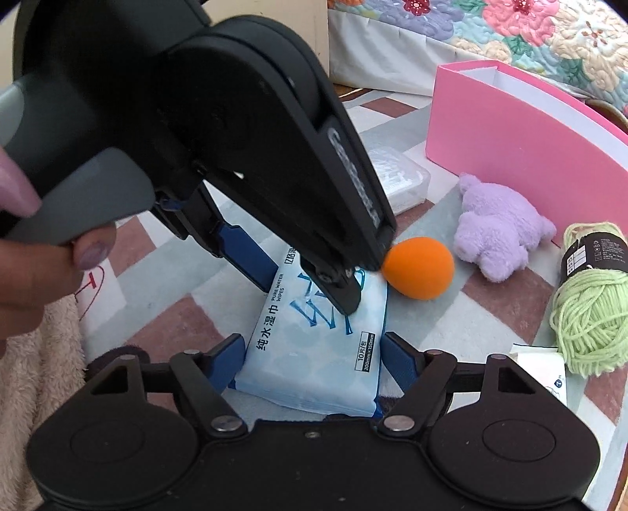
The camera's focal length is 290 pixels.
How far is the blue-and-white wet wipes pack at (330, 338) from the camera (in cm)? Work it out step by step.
True size ≈ 6.0 cm
Edges: (259, 318), (379, 353)
Size in the image = sqrt((379 - 259)^2 + (353 - 318)^2) = 125 px
Depth = focal length * true size / size in the image = 290 * 6.0 / 125 = 13.9 cm
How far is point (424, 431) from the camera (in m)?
0.056
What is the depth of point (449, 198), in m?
0.255
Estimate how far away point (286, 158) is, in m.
0.060
